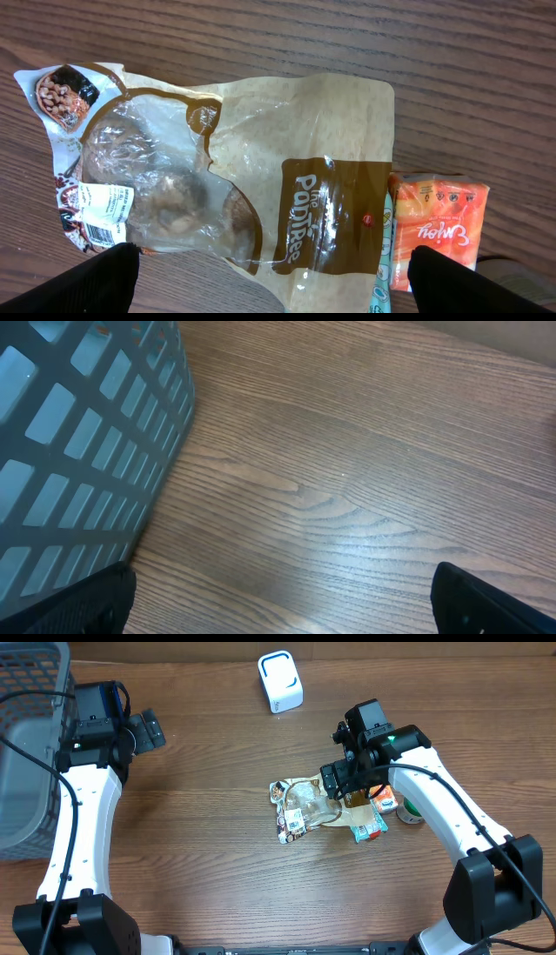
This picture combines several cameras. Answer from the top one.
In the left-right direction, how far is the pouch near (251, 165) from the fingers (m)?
left by 0.013m
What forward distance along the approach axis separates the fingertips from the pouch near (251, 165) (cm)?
around 6.9cm
